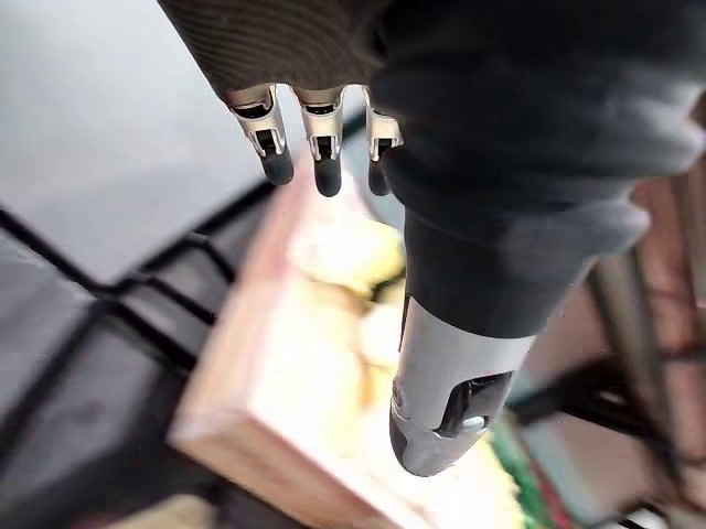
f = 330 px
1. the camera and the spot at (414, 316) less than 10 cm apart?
yes
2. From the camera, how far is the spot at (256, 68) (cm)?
7 cm from the camera.
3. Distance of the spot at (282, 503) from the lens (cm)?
The spot at (282, 503) sits about 12 cm away.
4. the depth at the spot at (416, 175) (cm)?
It's about 5 cm away.
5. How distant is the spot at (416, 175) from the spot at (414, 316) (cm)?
roughly 3 cm
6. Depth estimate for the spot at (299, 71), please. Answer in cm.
Approximately 7 cm.
